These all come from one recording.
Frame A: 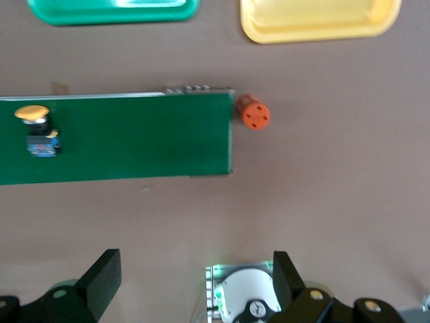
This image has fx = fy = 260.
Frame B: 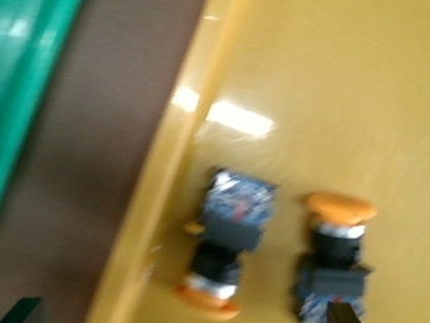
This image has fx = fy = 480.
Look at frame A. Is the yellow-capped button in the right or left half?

left

